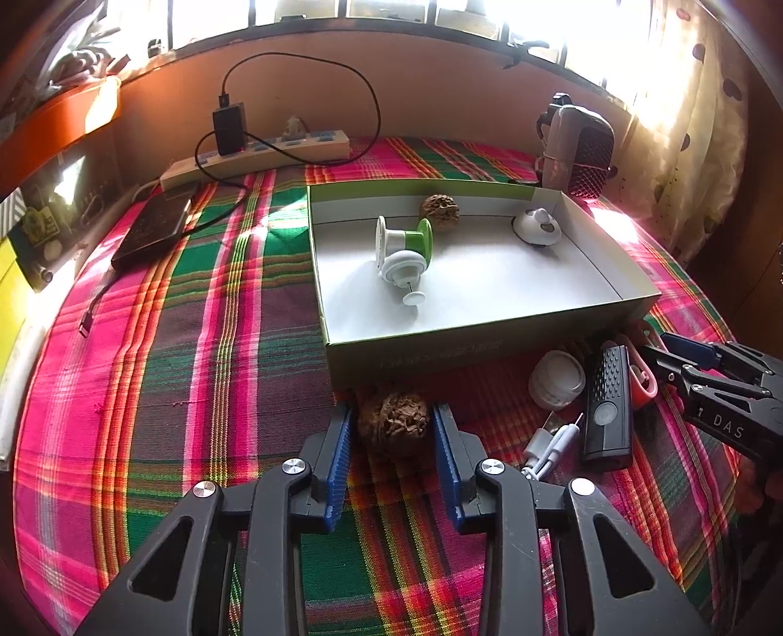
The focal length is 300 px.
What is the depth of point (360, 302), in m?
0.17
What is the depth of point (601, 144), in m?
0.25
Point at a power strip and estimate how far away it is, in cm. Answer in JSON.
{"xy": [265, 152], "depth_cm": 29.4}
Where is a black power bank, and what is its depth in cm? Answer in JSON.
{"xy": [153, 227], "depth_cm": 20.2}
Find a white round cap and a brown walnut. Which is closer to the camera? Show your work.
White round cap: pixel (556, 379), depth ~ 12.6 cm
Brown walnut: pixel (394, 423), depth ~ 10.3 cm
Comparison: 10.3 < 12.6
Closer: brown walnut
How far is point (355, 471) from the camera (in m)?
0.11
